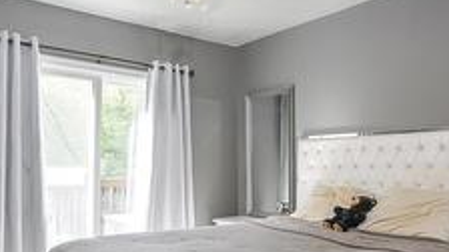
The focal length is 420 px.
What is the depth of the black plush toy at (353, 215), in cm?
275.0
